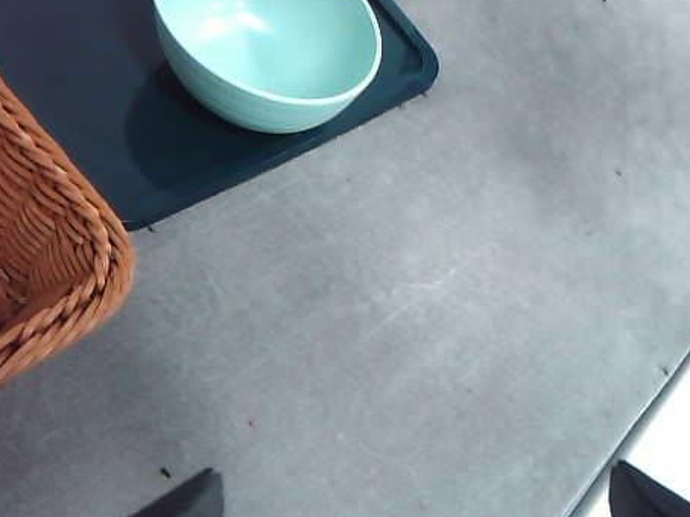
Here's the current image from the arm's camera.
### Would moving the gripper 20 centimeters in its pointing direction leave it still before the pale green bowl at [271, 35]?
yes

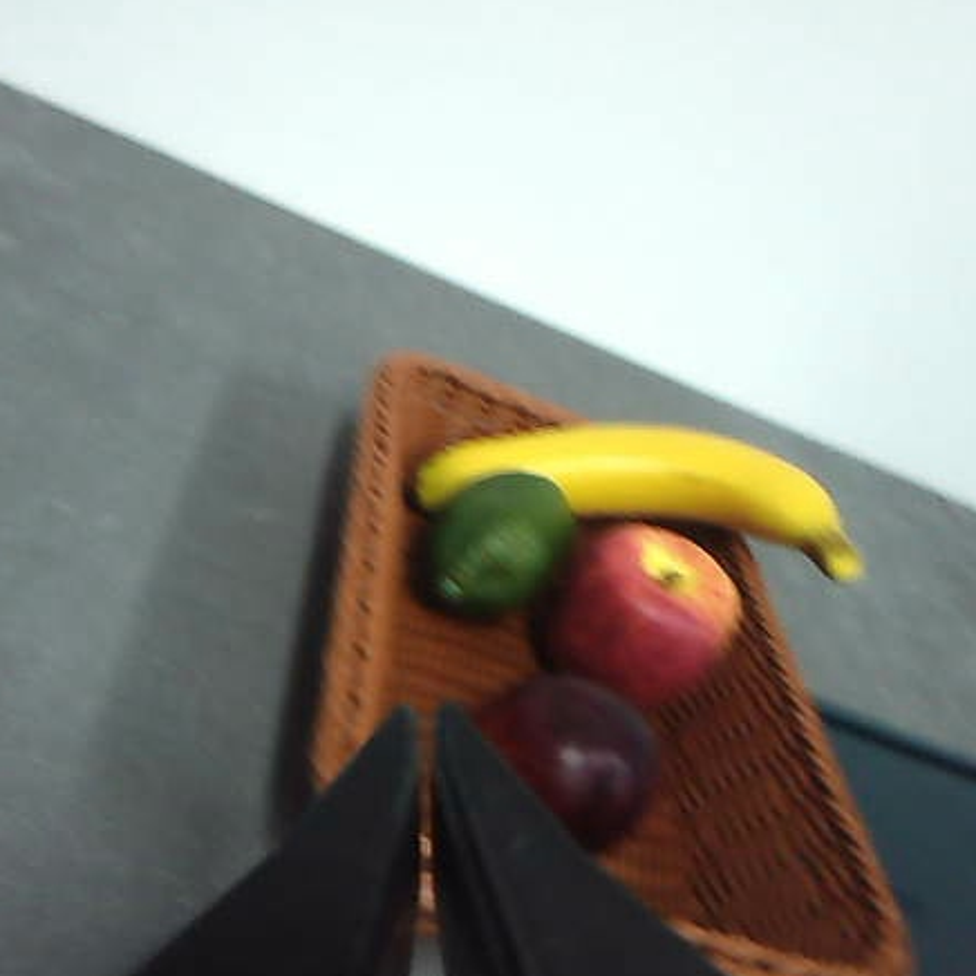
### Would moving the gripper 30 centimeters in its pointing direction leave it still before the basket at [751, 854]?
no

